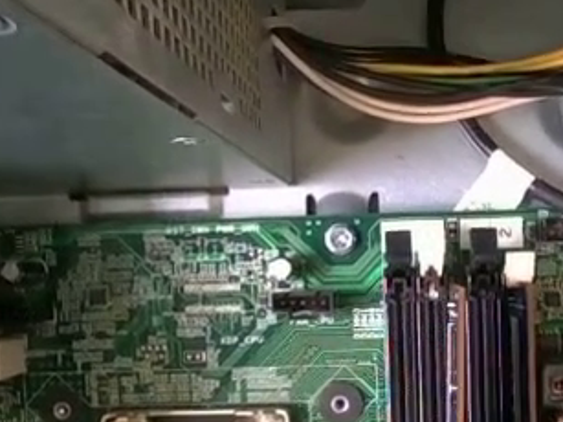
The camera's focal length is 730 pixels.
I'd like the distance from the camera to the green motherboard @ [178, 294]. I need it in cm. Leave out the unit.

20

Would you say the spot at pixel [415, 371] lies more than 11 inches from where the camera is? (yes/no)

no

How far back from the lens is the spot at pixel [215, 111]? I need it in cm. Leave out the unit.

13

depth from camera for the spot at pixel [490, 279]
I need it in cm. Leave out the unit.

17

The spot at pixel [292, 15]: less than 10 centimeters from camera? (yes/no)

no

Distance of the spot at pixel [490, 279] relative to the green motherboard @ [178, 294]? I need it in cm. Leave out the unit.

8

